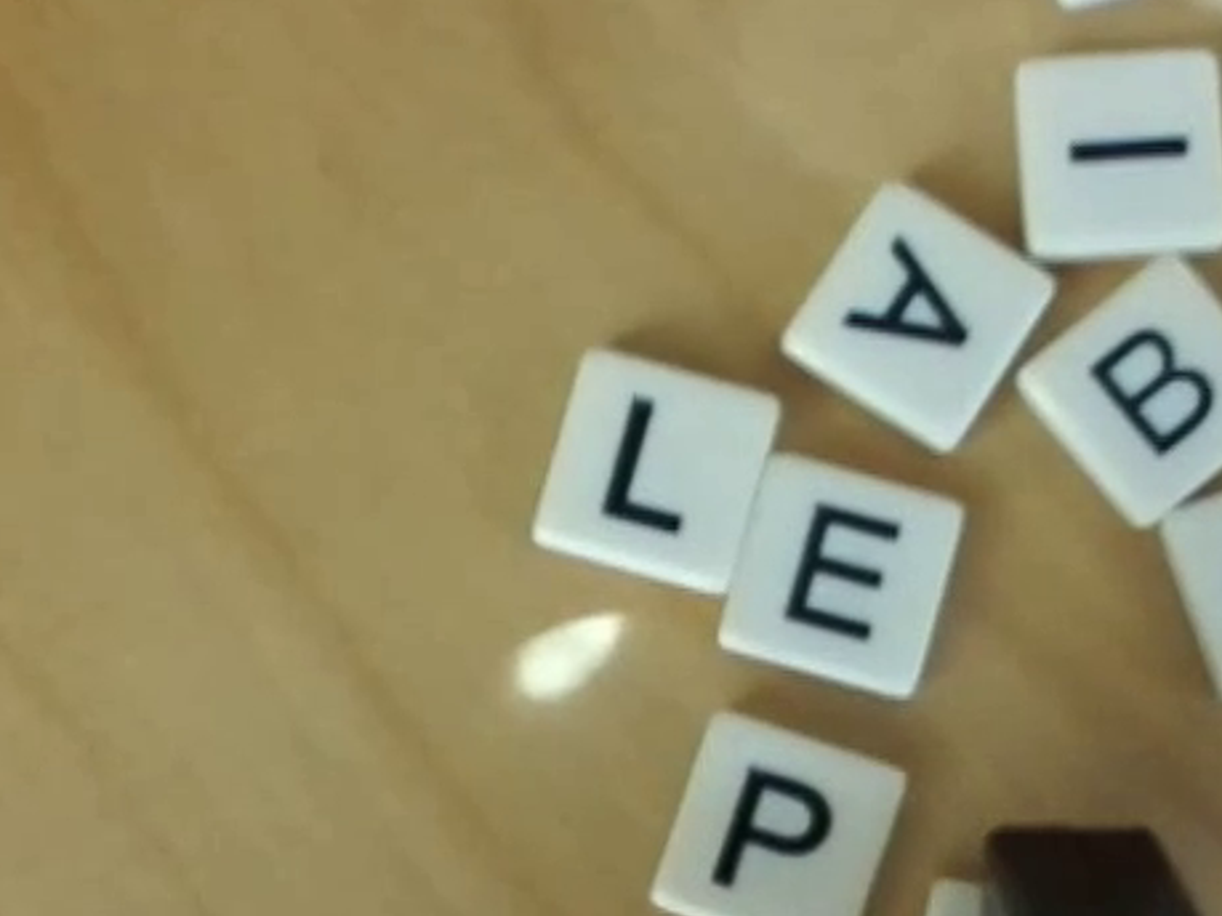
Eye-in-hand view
the white tile seen at (917, 318) width - 0.7 in
camera depth of the white tile seen at (917, 318) - 7.0 in
